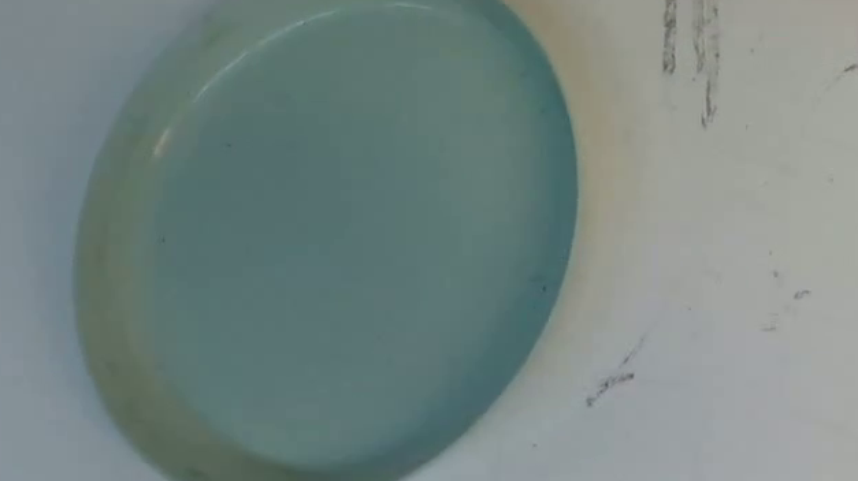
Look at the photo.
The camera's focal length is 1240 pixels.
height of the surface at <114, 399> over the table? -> roughly 17 mm
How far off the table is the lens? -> roughly 359 mm
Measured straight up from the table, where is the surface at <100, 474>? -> roughly 0 mm
